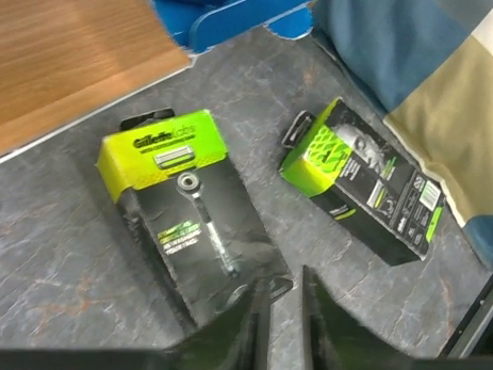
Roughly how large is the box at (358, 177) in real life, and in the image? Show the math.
Actual size ≈ 20.1 cm
Edge pixels: (294, 124), (431, 237)
Size in pixels = √((431 − 294)² + (237 − 124)²) = 178 px
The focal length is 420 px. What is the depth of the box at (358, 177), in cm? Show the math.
Distance from the camera = focal length × actual size ÷ size in pixels = 420 × 20.1 ÷ 178 = 47.4 cm
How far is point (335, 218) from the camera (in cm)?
47.1
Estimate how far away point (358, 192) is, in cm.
43.9
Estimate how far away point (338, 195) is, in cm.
43.7
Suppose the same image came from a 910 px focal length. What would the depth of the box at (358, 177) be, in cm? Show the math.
Distance from the camera = focal length × actual size ÷ size in pixels = 910 × 20.1 ÷ 178 = 102.8 cm
